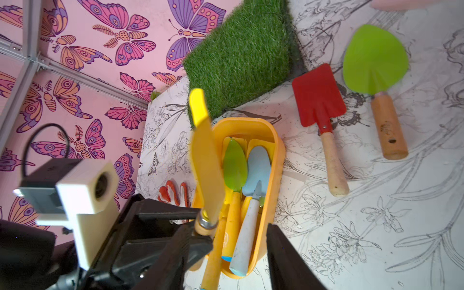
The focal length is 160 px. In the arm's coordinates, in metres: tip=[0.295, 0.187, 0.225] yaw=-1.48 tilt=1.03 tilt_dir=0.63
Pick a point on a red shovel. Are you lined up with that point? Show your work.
Red shovel: at (319, 101)
Going straight down, the gripper lands at: (319, 219)
Error right in the picture: about 0.034 m
Error up in the picture: about 0.174 m
Picture right, in the arm's axes = (cos(yaw), sin(yaw)) = (cos(-1.48), sin(-1.48)) = (0.091, -0.996)
Picture up, in the arm's axes = (-sin(yaw), cos(yaw)) = (0.996, 0.091)
Move = error right * picture right + error up * picture up = 0.034 * (0.091, -0.996) + 0.174 * (0.996, 0.091) = (0.176, -0.018) m
New position = tip + move = (0.295, 0.187) + (0.176, -0.018) = (0.471, 0.169) m
Distance to move = sqrt(0.176^2 + (-0.018)^2) = 0.177 m
Lined up (within 0.02 m)? 0.177 >= 0.02, so no
